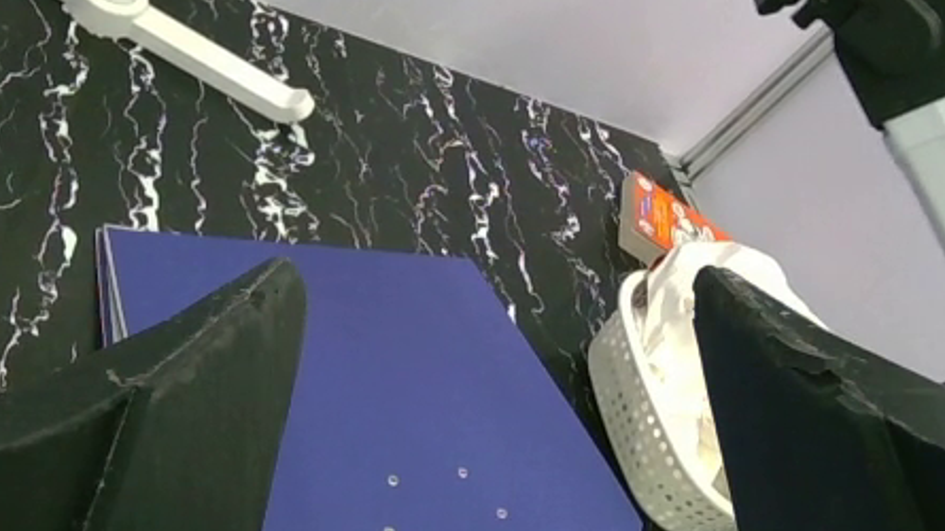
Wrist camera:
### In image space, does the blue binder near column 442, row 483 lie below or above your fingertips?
Below

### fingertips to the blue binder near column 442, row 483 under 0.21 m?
Nope

